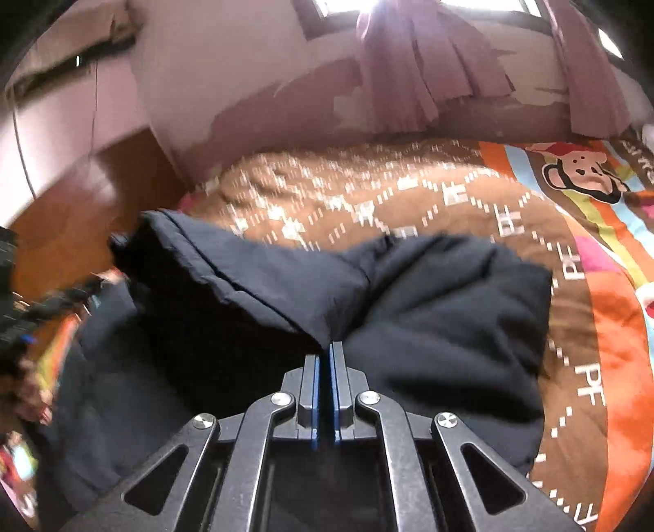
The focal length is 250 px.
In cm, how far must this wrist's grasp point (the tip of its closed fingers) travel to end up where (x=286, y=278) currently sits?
4.9

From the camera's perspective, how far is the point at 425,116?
560 millimetres

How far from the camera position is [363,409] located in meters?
0.07

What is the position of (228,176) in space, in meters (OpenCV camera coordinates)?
(-0.275, -0.311, 0.639)

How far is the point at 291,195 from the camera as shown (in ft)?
1.57

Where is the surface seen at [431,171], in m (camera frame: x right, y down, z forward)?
(0.138, -0.144, 0.278)

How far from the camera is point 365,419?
2.87 inches

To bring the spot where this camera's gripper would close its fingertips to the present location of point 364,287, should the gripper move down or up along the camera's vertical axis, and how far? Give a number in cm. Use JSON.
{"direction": "up", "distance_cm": 3.5}

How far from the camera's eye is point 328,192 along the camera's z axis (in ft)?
1.42

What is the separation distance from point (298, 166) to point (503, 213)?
541 millimetres

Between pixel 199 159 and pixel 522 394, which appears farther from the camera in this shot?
pixel 199 159

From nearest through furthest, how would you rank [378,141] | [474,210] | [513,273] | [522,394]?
[522,394]
[513,273]
[474,210]
[378,141]

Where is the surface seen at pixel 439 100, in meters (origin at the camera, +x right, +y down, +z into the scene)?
(0.332, -0.526, 0.518)

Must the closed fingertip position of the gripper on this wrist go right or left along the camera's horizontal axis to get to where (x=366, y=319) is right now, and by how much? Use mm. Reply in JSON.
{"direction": "right", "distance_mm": 26}

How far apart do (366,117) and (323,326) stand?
2.770 ft

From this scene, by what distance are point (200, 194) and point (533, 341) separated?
2.704 feet

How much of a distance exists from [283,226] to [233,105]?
835 mm

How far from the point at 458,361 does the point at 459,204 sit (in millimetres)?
178

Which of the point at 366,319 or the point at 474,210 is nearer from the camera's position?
the point at 366,319

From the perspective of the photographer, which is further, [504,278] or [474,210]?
[474,210]

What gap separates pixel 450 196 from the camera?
0.743 ft

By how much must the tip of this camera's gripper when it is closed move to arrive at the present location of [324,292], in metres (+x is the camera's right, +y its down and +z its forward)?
(0.000, -0.032, 0.017)

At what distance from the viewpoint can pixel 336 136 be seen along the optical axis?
2.605 feet

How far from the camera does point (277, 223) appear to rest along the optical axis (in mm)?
359

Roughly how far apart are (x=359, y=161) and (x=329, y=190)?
0.21m

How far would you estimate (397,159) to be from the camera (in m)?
0.53

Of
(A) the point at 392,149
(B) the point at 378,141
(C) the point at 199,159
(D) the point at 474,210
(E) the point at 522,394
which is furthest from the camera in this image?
(C) the point at 199,159
